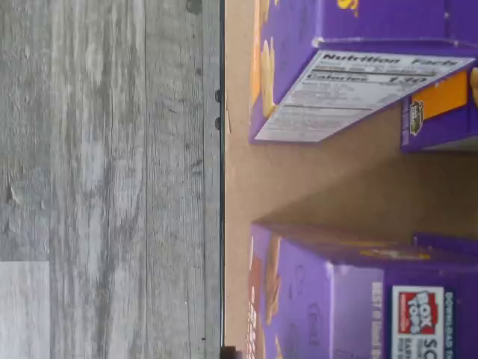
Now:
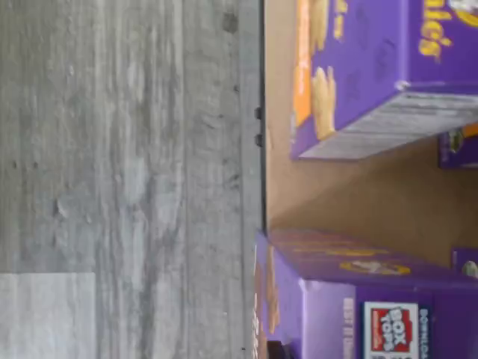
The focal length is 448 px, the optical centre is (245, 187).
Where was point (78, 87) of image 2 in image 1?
[33, 67]
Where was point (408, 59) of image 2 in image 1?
[324, 12]
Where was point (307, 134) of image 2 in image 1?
[258, 114]
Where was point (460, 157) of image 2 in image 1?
[420, 139]
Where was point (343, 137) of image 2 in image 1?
[288, 114]
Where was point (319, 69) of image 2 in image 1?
[265, 41]
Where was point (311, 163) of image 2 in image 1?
[270, 147]
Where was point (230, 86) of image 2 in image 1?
[193, 69]
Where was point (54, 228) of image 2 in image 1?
[7, 215]
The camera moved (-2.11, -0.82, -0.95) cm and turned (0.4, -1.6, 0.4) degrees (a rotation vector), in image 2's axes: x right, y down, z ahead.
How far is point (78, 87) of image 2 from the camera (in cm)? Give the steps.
Same point in image 1: (33, 67)
Lens distortion: small
Corrected for the turn = (33, 67) rotated by (-0.4, 1.6, -0.4) degrees = (48, 73)
Shift in x = 48 − 78 = -30 px
Pixels from centre = 48 − 245 = -197 px
Depth = (focal length × move right − pixels from centre × move ahead) ÷ shift = (448 × (-2.11) − (-197) × (-0.95)) ÷ (-30) = (-945.28 − 187.15) ÷ (-30) = -1132.43 ÷ (-30) = 37.7 cm
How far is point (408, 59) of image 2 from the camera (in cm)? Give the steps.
Same point in image 1: (324, 12)
Lens distortion: small
Corrected for the turn = (324, 12) rotated by (-0.4, 1.6, -0.4) degrees = (336, 14)
Shift in x = 336 − 408 = -72 px
Pixels from centre = 336 − 245 = 91 px
Depth = (focal length × move right − pixels from centre × move ahead) ÷ shift = (448 × (-2.11) − 91 × (-0.95)) ÷ (-72) = (-945.28 − (-86.45)) ÷ (-72) = -858.83 ÷ (-72) = 11.9 cm
